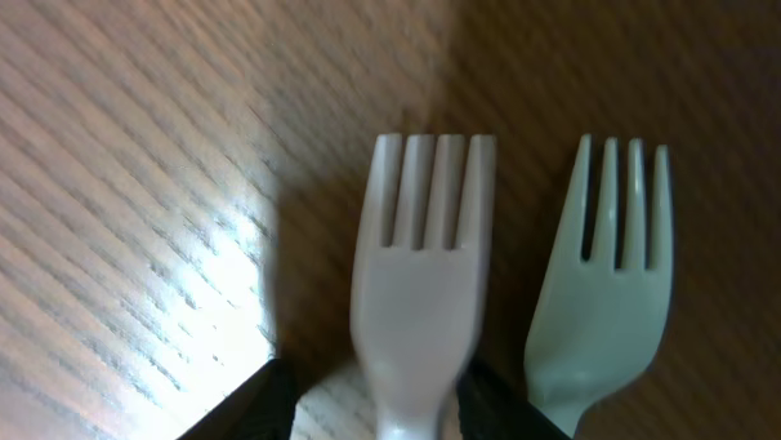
Under 0.02 metres from my fingertips to the white fork located at (422,260)?
=> nope
